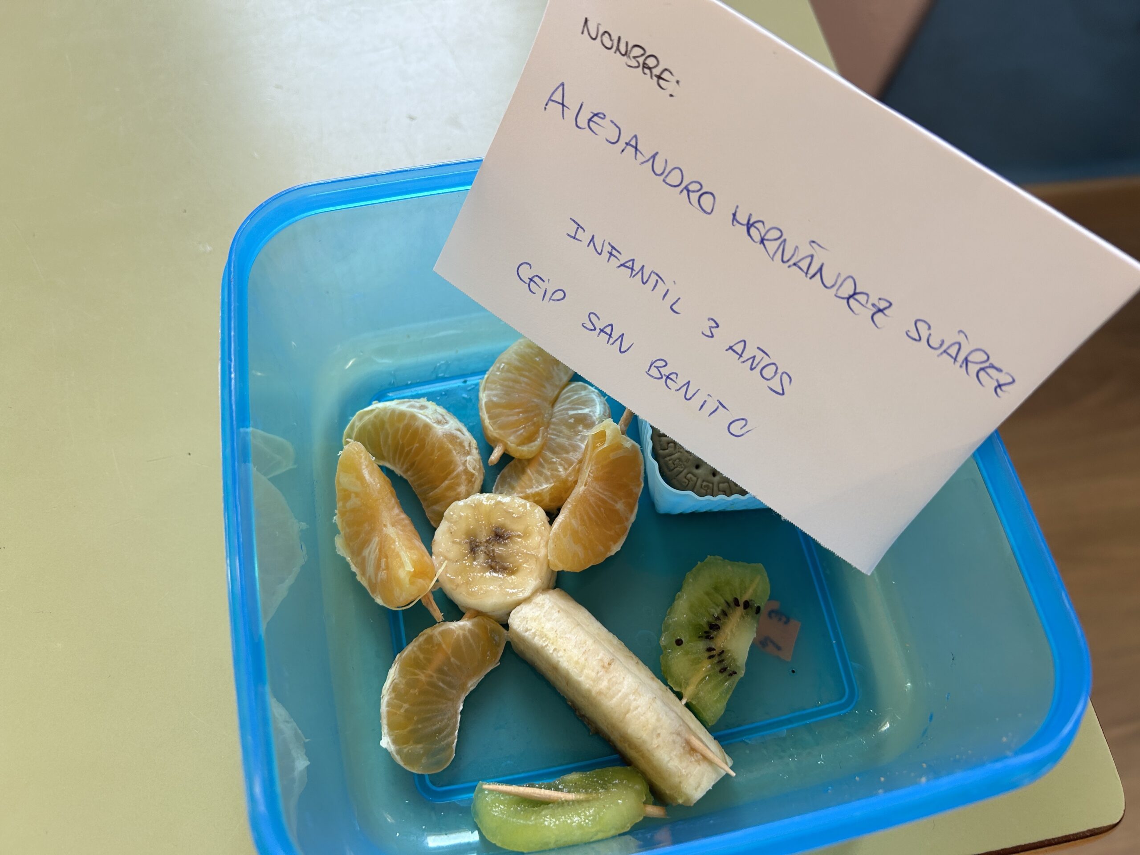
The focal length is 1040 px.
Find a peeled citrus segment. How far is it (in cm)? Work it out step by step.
Pixel: (379, 532)
Edge pixels: (344, 447), (409, 604)
Span in pixels = √((409 - 344)² + (604 - 447)²) = 170 px
True span ≈ 4.9 cm
Depth = focal length · true span / span in pixels = 1040 · 4.9 / 170 = 30.0 cm
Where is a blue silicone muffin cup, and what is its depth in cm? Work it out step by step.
Pixel: (683, 497)
Edge pixels: (637, 440), (766, 506)
Span in pixels = √((766 - 637)² + (506 - 440)²) = 145 px
True span ≈ 4.5 cm
Depth = focal length · true span / span in pixels = 1040 · 4.5 / 145 = 32.3 cm
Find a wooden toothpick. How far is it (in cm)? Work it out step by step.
Pixel: (561, 797)
Edge pixels: (481, 786), (668, 815)
Span in pixels = √((668 - 481)² + (815 - 786)²) = 189 px
True span ≈ 5.1 cm
Depth = focal length · true span / span in pixels = 1040 · 5.1 / 189 = 28.1 cm
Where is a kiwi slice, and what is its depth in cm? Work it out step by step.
Pixel: (711, 633)
Edge pixels: (691, 708), (732, 562)
Span in pixels = √((732 - 691)² + (708 - 562)²) = 152 px
True span ≈ 4.5 cm
Depth = focal length · true span / span in pixels = 1040 · 4.5 / 152 = 30.8 cm
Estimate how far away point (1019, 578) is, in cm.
29.4
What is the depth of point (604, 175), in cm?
25.6
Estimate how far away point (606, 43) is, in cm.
23.9
